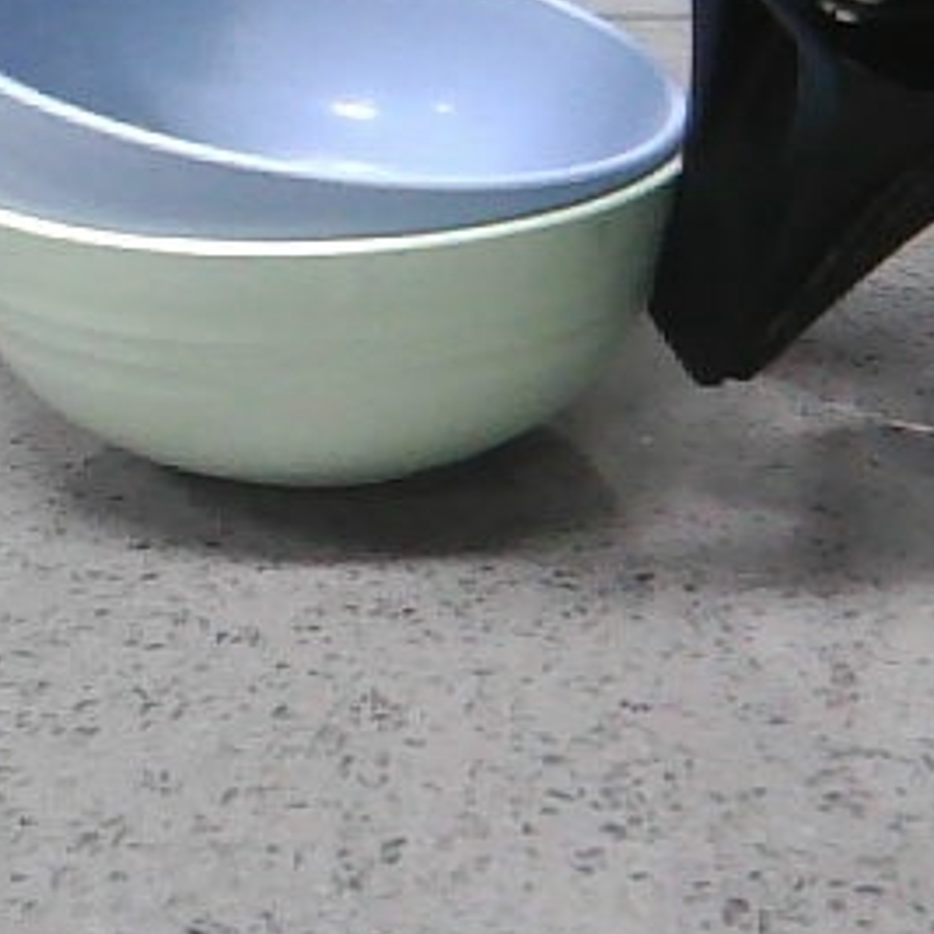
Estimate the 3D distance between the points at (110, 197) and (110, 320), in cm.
1.9
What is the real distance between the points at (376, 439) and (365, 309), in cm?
2.6
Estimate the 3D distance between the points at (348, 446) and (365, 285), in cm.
3.1
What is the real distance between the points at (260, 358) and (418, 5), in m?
0.131
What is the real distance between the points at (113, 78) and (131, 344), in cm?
10.9
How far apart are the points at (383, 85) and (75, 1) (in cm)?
6.5
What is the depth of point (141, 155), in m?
0.237
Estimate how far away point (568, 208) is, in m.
0.256
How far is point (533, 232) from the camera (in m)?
0.253
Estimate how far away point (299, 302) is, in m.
0.245
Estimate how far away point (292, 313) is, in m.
0.245
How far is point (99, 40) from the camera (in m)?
0.338
